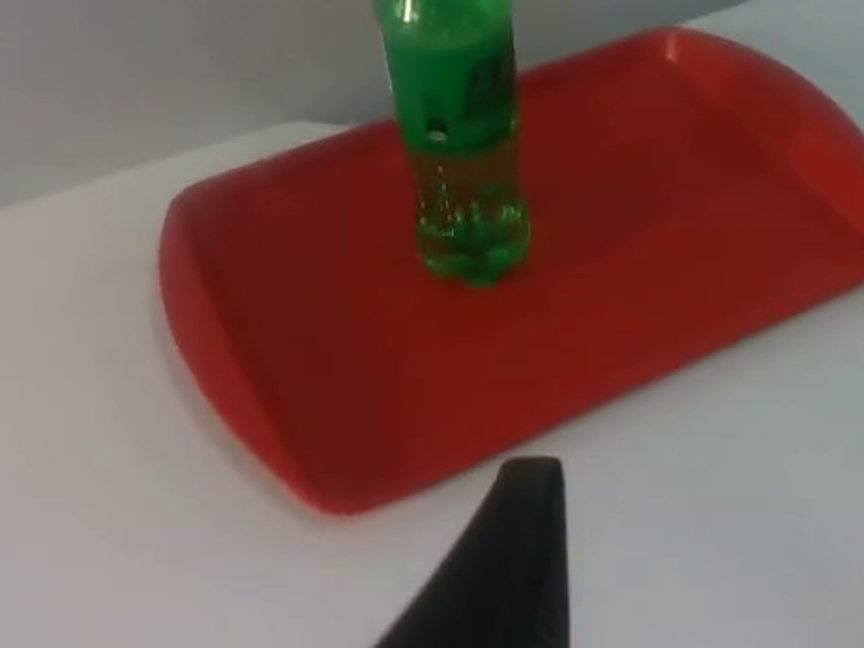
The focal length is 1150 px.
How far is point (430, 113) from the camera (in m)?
0.523
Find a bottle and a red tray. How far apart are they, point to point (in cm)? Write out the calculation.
Bottle: pixel (445, 12), depth ≈ 49.3 cm
Red tray: pixel (711, 199), depth ≈ 65.6 cm
Difference in the image plane ≈ 15.2 cm
Depth difference = 65.6 − 49.3 = 16.3 cm
Distance = √(difference in the image plane² + depth difference²) = √(15.2² + 16.3²) = 22.3 cm
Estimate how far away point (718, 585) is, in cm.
47.8
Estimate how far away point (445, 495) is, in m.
0.511
